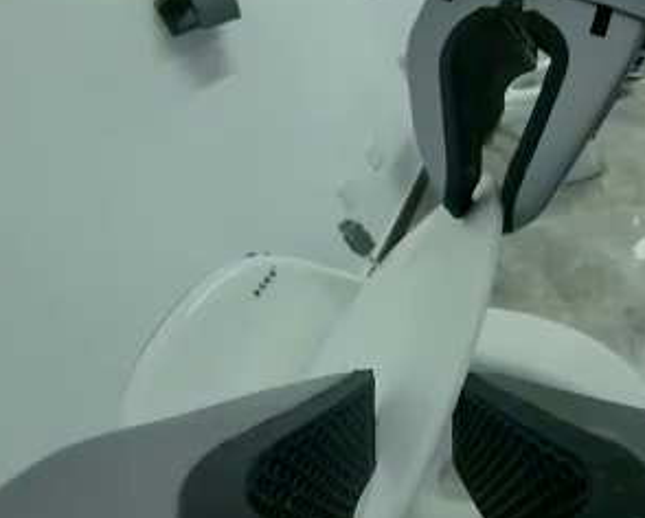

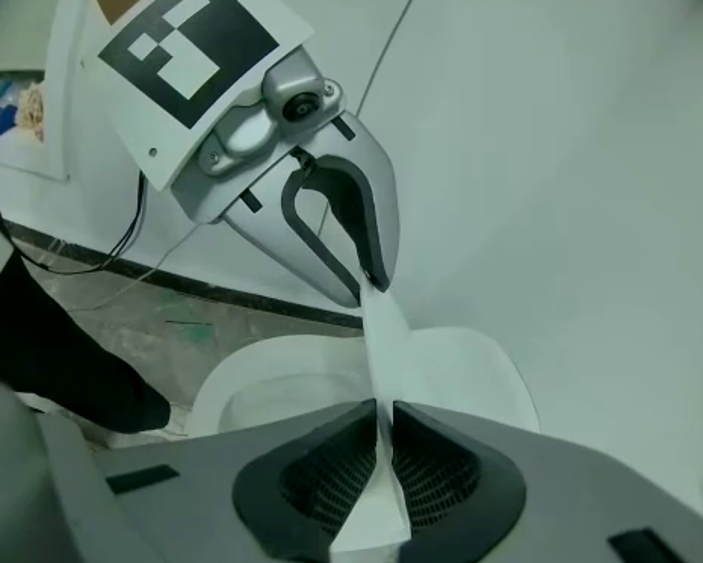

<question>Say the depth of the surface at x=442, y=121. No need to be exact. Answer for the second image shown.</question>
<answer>49 cm</answer>
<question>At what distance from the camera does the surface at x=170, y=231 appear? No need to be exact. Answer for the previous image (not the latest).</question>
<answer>72 cm</answer>
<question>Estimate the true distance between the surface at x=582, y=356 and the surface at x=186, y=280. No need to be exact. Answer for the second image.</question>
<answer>127 cm</answer>
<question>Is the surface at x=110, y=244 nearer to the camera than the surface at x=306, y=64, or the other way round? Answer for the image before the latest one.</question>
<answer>The surface at x=110, y=244</answer>
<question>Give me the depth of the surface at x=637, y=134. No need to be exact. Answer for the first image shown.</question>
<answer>93 cm</answer>
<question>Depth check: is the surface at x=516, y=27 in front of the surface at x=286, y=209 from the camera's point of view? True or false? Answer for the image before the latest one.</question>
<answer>True</answer>
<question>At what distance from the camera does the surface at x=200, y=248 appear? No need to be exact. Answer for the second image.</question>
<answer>67 cm</answer>
